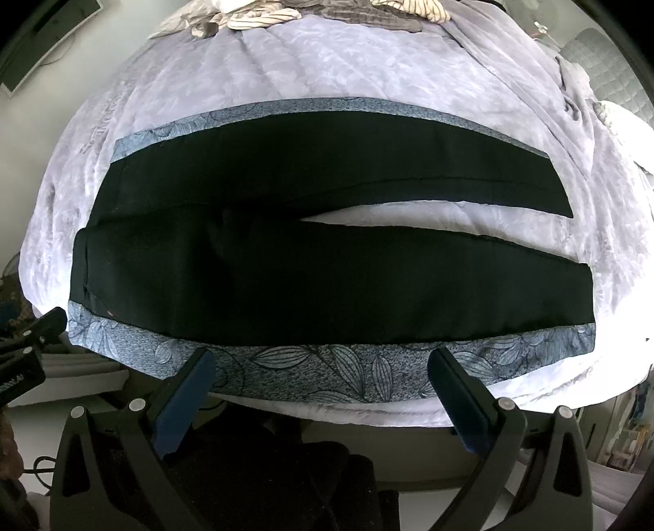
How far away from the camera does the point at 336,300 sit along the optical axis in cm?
22.3

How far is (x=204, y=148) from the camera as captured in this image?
263 mm

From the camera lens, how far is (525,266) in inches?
8.66

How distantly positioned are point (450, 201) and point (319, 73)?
0.854 ft

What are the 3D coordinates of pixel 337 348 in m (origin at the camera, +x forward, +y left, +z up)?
(0.210, -0.014, -0.061)

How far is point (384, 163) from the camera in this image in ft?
0.806

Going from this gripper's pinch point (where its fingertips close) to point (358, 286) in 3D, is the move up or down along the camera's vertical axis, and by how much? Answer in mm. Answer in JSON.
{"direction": "up", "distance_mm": 29}

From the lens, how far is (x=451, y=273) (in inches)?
8.76

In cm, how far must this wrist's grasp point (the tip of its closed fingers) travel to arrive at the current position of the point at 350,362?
9.0

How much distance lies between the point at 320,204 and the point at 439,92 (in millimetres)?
278

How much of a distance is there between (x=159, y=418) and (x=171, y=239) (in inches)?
8.50

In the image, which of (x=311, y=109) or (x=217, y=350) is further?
(x=311, y=109)

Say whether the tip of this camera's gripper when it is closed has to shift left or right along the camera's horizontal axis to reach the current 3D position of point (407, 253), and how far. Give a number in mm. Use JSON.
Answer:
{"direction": "right", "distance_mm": 82}

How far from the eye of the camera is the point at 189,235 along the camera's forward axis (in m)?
0.233

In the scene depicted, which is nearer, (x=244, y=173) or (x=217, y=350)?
(x=217, y=350)

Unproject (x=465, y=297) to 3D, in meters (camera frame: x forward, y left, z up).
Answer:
(0.216, -0.141, -0.019)

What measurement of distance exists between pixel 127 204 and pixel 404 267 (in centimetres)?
35.7

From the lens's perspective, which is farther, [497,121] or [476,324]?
[497,121]

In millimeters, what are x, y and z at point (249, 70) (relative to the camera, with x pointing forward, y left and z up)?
(281, 112, 325)

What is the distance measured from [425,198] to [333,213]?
0.102 meters

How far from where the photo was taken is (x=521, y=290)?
0.699 ft

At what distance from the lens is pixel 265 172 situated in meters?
0.252

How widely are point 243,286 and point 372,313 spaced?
4.74 inches

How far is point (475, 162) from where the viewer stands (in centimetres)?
24.8

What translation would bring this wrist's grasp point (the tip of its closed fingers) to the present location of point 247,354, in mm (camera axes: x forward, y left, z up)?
(81, 66, -32)
